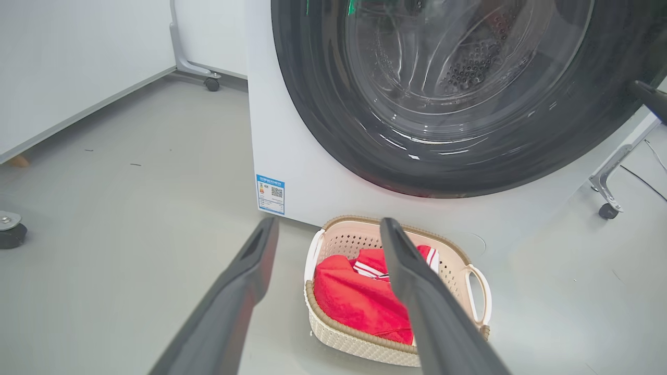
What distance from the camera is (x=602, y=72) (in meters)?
0.285

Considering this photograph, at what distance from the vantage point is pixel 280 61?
362mm

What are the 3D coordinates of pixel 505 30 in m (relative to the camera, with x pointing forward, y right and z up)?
(0.321, 0.222, 0.223)

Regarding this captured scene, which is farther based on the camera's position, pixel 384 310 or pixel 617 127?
pixel 384 310

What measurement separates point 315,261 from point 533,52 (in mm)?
426

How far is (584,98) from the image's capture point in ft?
0.997

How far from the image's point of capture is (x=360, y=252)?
0.488 meters

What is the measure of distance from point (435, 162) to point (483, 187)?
82 mm

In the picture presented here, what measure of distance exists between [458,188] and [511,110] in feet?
0.433

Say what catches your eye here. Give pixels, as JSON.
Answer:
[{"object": "washing machine door", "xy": [443, 104]}, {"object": "holed steel drum", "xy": [469, 68]}, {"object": "small blue label", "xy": [270, 194]}]

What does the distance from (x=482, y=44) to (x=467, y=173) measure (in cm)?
18.1

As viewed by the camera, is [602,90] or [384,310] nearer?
[602,90]

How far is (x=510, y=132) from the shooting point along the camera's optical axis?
1.187 feet

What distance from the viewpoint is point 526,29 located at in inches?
12.25

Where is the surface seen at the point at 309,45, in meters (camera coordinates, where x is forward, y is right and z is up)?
(0.350, -0.036, 0.217)

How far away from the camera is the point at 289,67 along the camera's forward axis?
36.8 centimetres

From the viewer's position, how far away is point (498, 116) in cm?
36.6
